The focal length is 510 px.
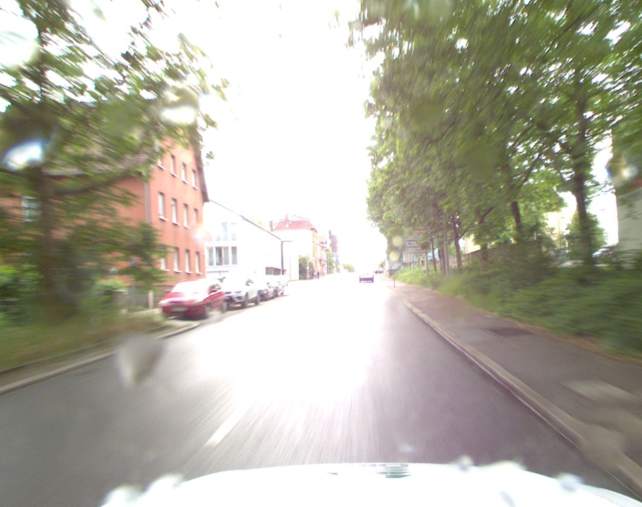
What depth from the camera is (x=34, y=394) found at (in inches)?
272

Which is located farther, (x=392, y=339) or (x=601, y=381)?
(x=392, y=339)

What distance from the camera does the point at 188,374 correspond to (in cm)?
796

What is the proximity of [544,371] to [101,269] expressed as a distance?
34.9 ft

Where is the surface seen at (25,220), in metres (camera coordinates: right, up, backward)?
(-6.39, 0.70, -11.72)

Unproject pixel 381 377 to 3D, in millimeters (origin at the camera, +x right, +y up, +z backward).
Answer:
(889, -1767, -7266)

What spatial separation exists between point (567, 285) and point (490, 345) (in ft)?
13.7

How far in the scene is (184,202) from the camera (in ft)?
112

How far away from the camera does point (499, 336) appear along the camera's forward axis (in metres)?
10.1

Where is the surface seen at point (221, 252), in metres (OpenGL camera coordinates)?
(-12.32, 0.08, -65.59)

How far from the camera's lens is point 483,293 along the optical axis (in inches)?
702

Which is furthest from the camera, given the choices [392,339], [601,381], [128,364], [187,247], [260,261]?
[260,261]

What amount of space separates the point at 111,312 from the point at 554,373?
9.78 meters

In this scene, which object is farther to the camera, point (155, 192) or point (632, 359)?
point (155, 192)

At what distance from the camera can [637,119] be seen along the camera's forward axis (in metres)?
5.46

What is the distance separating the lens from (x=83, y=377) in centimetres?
798

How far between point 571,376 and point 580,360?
3.49 feet

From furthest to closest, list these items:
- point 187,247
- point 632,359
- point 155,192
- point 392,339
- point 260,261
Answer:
point 260,261 > point 187,247 > point 155,192 > point 392,339 > point 632,359

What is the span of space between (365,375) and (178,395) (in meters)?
2.57

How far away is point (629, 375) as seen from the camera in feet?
19.9

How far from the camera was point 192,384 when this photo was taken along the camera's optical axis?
287 inches

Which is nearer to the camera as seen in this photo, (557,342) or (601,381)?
(601,381)

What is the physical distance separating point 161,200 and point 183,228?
11.3ft
